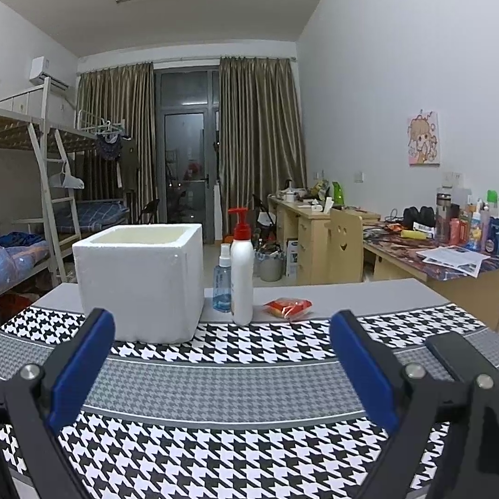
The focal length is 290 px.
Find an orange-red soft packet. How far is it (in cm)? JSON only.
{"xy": [291, 309], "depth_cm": 48.2}
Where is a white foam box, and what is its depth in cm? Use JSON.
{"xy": [141, 273], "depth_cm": 38.5}
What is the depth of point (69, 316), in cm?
48.7
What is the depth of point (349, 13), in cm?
179.8
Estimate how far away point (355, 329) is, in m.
0.097
